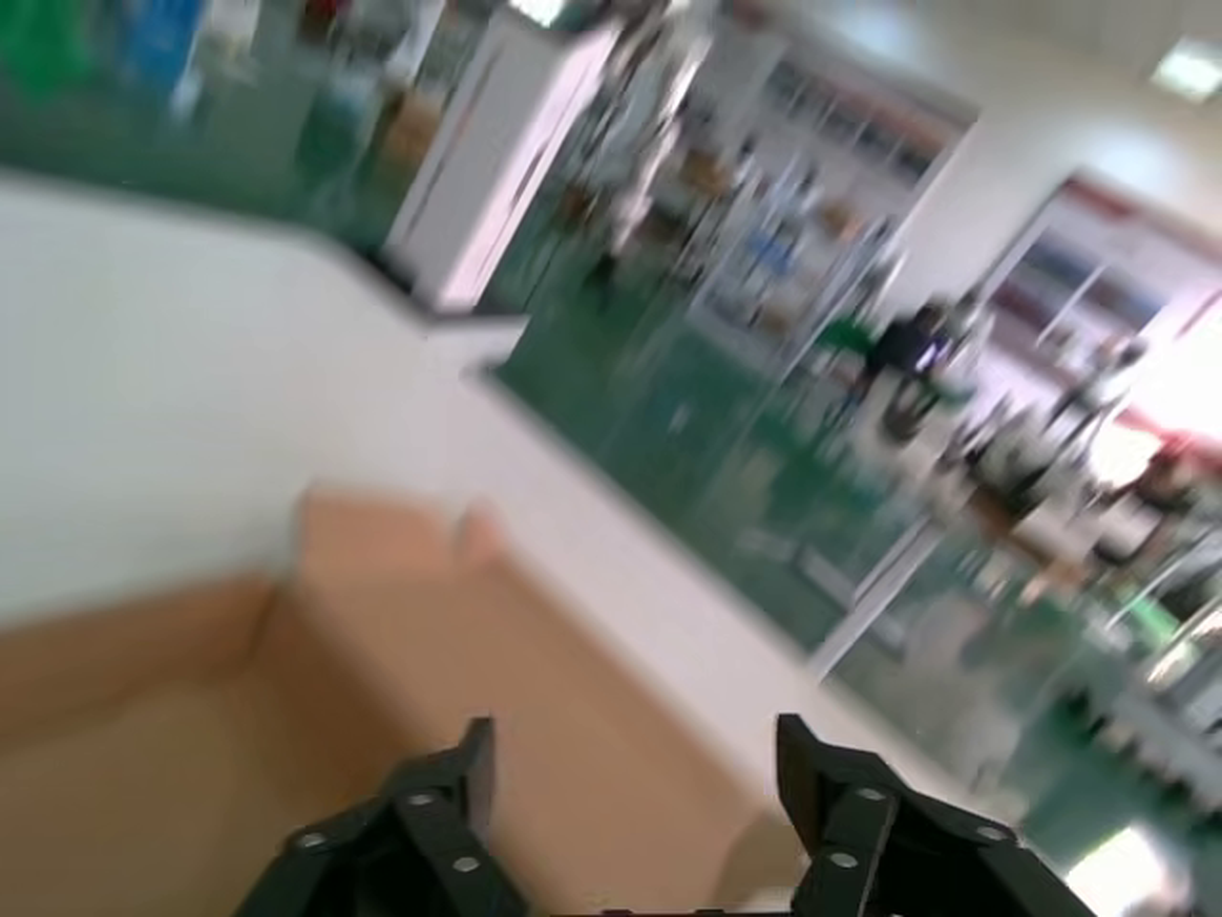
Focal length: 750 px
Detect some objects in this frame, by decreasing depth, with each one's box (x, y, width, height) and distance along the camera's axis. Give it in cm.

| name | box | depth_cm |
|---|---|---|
| cardboard box | [680, 151, 53, 46] | 605.1 |
| green bag | [815, 319, 59, 38] | 544.8 |
| cardboard box | [378, 92, 65, 76] | 487.5 |
| cardboard box | [0, 491, 800, 426] | 28.6 |

